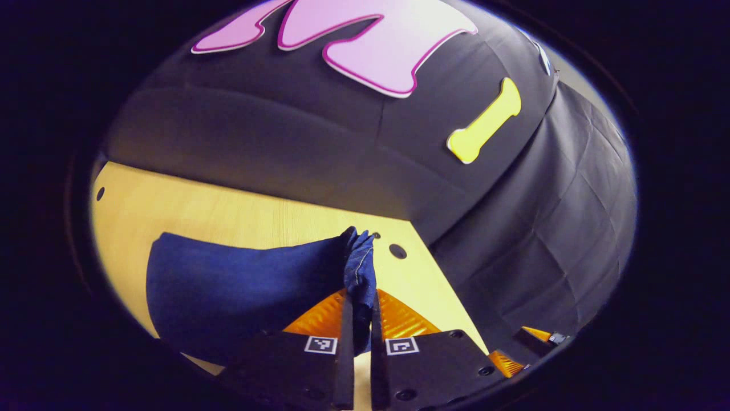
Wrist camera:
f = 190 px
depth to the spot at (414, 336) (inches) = 2.6
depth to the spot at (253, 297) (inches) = 6.4
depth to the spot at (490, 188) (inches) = 19.5
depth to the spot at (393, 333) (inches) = 3.0
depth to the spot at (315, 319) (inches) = 3.5
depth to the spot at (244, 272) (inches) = 7.2
